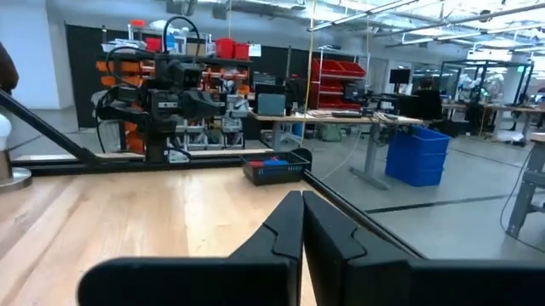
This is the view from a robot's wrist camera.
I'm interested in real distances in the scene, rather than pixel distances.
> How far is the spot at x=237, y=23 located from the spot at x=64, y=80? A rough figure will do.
The vector from the spot at x=237, y=23 to the spot at x=64, y=80 has a length of 282 centimeters.
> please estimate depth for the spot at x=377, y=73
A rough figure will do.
Measured from the camera, the spot at x=377, y=73 is 540 centimeters away.
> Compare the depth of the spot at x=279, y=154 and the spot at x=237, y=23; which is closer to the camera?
When the spot at x=279, y=154 and the spot at x=237, y=23 are compared by distance to the camera, the closer is the spot at x=279, y=154.
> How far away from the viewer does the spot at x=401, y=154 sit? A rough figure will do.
The camera depth at the spot at x=401, y=154 is 311 centimeters.
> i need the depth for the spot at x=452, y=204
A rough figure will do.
The distance between the lens and the spot at x=452, y=204 is 265 centimeters.
